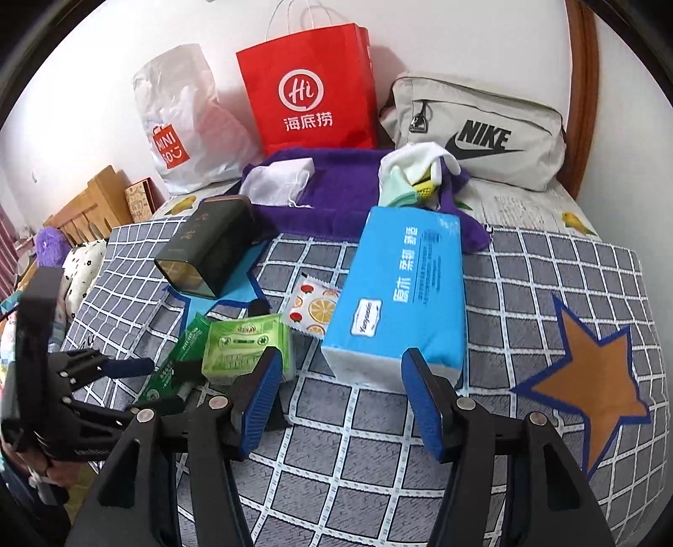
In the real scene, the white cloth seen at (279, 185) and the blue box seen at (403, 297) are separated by 30 centimeters, point to point.
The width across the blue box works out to 8 centimeters.
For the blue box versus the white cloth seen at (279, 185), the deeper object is the white cloth.
